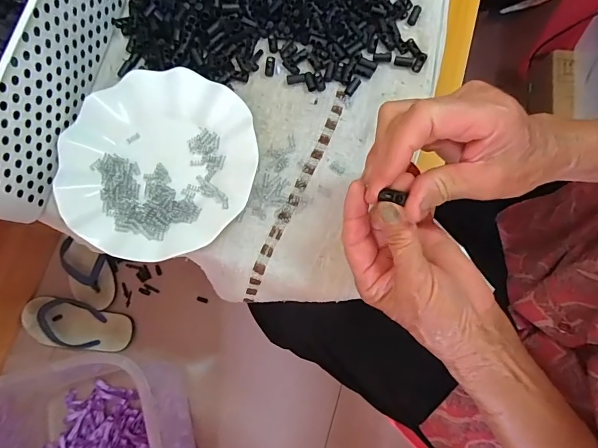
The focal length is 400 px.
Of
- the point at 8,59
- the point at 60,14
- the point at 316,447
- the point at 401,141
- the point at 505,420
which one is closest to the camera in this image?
the point at 401,141

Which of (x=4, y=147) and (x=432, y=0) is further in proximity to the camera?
(x=432, y=0)

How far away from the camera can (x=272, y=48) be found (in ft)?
1.341

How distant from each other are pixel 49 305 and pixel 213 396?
0.387 m

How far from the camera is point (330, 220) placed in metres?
0.370

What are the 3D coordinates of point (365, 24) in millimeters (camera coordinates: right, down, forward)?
(68, -204, 407)

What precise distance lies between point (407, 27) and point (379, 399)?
1.300ft

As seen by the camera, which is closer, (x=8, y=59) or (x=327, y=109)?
(x=8, y=59)

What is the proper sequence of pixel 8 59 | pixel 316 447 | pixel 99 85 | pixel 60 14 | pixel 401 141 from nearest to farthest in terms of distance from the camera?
1. pixel 401 141
2. pixel 8 59
3. pixel 60 14
4. pixel 99 85
5. pixel 316 447

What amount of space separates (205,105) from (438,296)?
0.277 m

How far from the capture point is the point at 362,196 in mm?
271

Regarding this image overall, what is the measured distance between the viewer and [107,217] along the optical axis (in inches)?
14.36

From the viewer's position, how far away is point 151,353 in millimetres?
876

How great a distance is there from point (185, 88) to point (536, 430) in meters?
0.403

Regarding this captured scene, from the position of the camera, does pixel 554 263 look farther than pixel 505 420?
Yes

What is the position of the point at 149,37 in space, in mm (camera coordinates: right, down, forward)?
(-150, -187, 399)

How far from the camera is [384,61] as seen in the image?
0.402m

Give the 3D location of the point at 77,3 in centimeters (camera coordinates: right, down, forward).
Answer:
(-19.9, -19.8, 35.8)

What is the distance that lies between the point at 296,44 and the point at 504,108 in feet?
0.809

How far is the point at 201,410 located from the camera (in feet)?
2.639

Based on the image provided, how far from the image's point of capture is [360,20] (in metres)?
0.409

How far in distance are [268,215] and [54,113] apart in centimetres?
21.4

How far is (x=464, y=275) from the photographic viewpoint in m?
0.280
